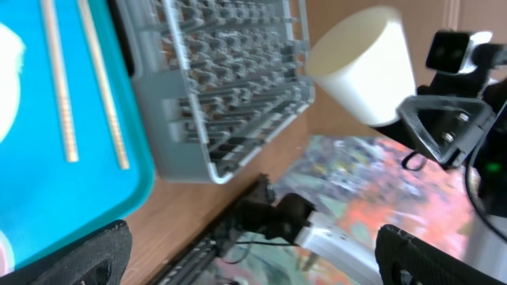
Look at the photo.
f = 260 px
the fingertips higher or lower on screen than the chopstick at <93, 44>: lower
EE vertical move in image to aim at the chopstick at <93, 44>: up
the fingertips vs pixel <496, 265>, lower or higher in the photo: higher
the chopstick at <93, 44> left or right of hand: left
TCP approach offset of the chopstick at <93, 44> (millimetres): 252
